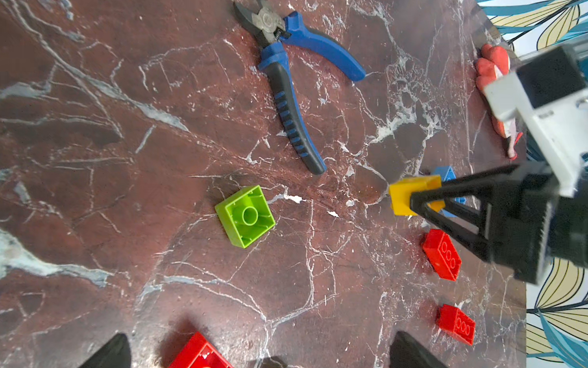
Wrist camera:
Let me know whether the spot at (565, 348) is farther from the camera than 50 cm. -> yes
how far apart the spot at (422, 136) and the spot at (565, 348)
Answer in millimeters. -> around 611 mm
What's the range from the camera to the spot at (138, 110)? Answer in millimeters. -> around 164 mm
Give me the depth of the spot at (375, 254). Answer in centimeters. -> around 31.7 cm
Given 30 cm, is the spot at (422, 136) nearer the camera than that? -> no
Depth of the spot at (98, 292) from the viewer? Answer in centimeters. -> around 14.3 cm
